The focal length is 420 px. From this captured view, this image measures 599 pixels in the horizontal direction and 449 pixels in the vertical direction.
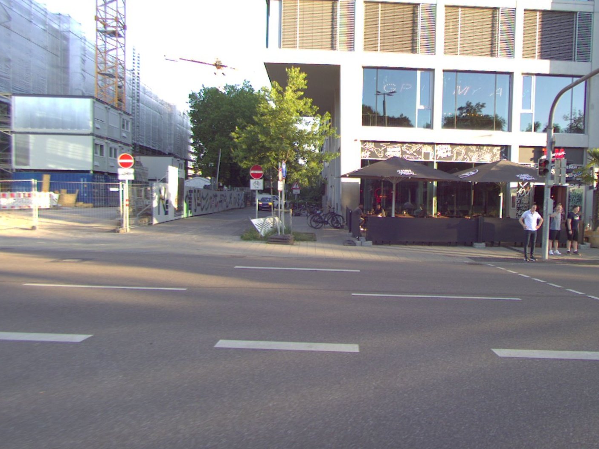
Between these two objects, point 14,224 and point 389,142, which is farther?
point 389,142

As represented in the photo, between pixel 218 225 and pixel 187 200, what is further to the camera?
pixel 187 200

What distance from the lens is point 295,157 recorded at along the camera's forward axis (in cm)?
1889

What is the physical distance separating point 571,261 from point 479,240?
3495 mm

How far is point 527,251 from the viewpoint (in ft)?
44.0

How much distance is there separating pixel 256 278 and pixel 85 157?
30.9 meters

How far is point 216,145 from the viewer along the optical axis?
71830mm

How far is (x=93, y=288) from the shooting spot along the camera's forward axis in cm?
758

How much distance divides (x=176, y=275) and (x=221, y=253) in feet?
14.5

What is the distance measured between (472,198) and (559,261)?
5831 cm

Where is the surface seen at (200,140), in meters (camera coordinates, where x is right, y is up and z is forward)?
(-17.60, 14.58, 76.95)

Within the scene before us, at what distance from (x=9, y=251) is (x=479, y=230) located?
15.6 m

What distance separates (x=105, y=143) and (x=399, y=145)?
86.4 ft

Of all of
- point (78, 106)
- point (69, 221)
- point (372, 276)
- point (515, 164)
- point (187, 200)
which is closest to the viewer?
point (372, 276)

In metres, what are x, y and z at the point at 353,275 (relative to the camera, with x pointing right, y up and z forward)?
(1.21, -1.09, 9.33)

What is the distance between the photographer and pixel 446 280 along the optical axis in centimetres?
881

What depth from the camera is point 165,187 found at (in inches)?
935

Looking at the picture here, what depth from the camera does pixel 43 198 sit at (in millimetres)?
28627

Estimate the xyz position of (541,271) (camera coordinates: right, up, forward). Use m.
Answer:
(6.24, -1.18, 10.51)

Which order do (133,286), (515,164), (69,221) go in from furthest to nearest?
(69,221), (515,164), (133,286)

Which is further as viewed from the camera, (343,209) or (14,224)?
(343,209)

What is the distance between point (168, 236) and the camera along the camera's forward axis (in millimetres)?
17247

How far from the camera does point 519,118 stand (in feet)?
69.4
